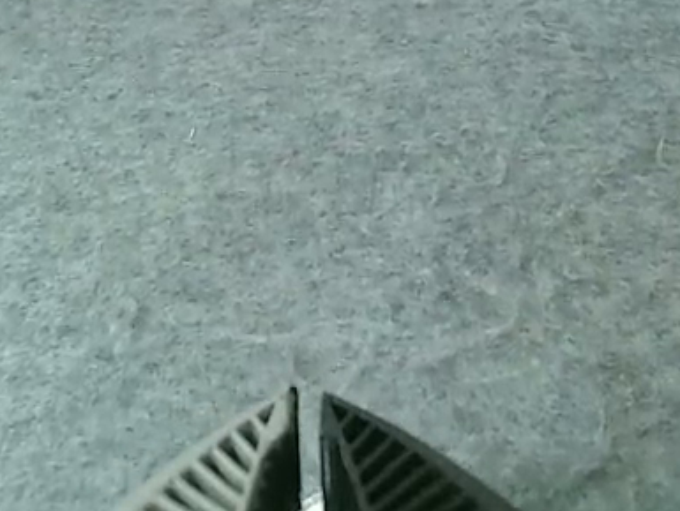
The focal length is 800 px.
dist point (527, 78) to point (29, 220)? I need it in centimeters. 23.5
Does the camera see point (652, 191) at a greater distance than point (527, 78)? no
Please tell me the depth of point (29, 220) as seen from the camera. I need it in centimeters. 36.1
